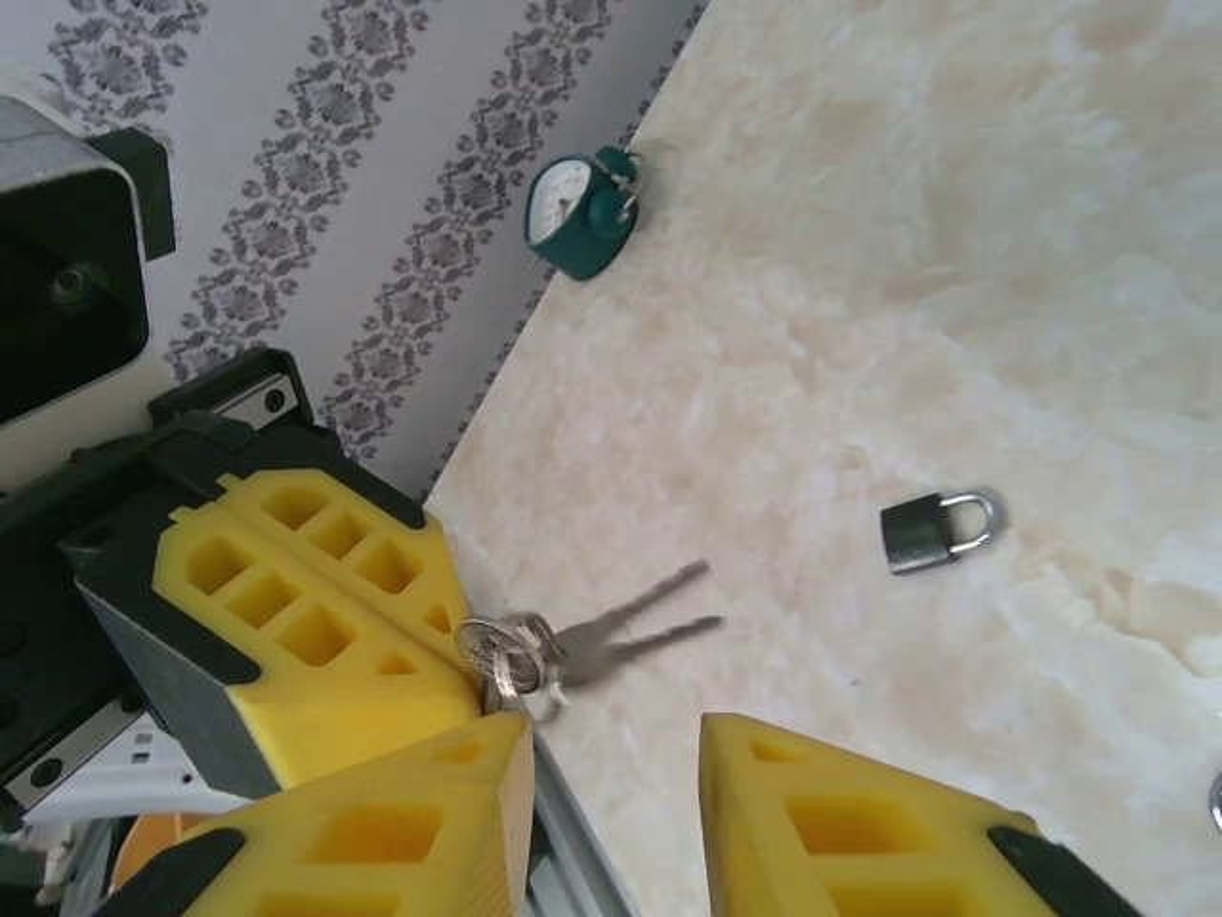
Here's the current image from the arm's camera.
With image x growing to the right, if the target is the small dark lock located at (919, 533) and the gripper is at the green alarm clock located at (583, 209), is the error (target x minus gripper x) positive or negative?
positive
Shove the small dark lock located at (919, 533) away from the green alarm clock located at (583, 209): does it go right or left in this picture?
right
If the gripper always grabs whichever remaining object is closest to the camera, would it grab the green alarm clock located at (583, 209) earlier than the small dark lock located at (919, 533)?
no
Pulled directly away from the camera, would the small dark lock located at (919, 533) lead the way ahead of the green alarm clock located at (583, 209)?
no
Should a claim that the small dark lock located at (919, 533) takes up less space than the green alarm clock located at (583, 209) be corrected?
no
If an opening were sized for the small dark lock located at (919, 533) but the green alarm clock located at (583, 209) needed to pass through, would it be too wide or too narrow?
too narrow
